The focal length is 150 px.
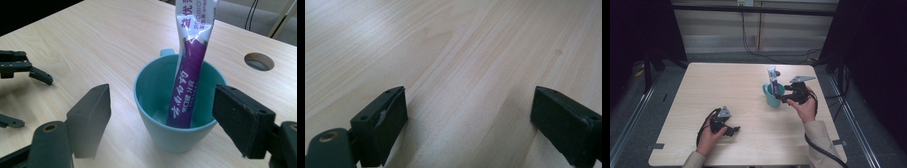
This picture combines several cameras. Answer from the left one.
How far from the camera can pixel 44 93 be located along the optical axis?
0.282 m

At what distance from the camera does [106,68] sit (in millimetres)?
308

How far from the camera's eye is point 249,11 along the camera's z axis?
1.247m

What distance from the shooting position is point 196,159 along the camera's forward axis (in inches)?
7.57

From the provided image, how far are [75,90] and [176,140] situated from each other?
0.714 ft

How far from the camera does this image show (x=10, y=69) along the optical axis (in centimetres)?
25.2

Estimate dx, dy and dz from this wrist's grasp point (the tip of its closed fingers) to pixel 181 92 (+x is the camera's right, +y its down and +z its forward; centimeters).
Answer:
(2.3, 0.1, 3.5)

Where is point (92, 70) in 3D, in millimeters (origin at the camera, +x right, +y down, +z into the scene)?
(-112, -26, 308)

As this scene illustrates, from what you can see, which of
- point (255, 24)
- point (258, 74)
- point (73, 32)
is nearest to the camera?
point (258, 74)

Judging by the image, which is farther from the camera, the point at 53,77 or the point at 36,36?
the point at 36,36

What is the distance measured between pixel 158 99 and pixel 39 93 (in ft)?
0.748

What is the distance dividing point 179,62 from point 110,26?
32.2 cm

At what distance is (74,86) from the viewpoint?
0.936 ft

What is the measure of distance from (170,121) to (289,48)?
1.010ft

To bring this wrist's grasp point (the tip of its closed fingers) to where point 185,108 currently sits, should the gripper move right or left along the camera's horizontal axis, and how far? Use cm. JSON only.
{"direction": "right", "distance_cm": 2.9}

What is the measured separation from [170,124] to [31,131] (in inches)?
8.59

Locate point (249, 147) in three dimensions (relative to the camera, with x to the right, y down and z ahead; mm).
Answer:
(47, 30, 70)

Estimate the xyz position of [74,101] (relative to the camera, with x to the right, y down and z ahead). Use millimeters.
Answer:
(-128, 31, 264)

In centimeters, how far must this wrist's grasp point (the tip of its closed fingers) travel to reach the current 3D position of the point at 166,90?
9.6

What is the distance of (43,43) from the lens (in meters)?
0.391

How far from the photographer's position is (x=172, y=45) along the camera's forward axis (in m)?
0.338

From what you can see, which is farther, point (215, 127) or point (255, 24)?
point (255, 24)

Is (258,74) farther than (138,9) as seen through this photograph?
No

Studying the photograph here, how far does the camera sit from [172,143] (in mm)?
149

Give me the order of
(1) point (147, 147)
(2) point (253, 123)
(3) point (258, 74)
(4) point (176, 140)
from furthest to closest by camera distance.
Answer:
(3) point (258, 74) > (1) point (147, 147) > (4) point (176, 140) > (2) point (253, 123)

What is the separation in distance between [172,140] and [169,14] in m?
0.375

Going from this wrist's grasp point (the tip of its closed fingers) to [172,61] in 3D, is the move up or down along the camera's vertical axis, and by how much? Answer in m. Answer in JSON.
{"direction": "up", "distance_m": 0.032}
